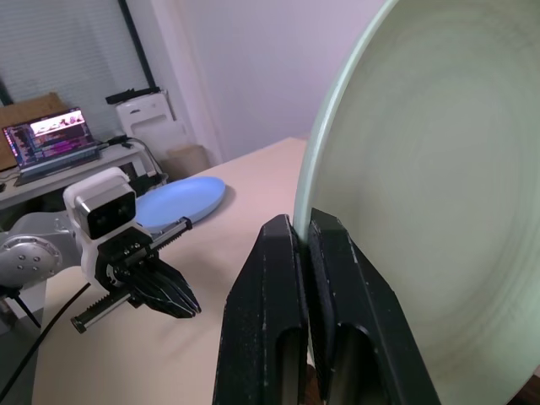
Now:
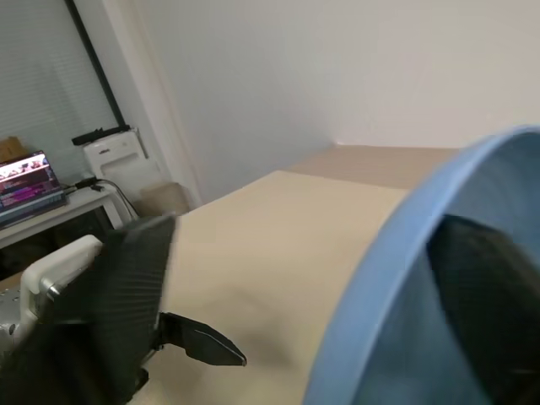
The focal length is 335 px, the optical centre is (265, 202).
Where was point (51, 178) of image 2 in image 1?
[86, 134]
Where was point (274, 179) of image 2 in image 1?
[288, 146]
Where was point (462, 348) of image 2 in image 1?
on the gripper
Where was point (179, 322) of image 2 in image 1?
moved
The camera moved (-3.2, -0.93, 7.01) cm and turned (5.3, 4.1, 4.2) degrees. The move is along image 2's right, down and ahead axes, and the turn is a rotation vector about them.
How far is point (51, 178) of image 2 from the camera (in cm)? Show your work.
In image 1: (86, 134)
Lens distortion: small
Without the rotation = (86, 134) rotated by (-5.3, -4.1, -4.2) degrees = (53, 178)
Shift in x = 53 − 51 = 2 px, too small to triangulate
Estimated depth ≈ 142.5 cm
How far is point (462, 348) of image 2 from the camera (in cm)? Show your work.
In image 1: it moves with the camera, so can't triangulate
Estimated depth ≈ 7.7 cm
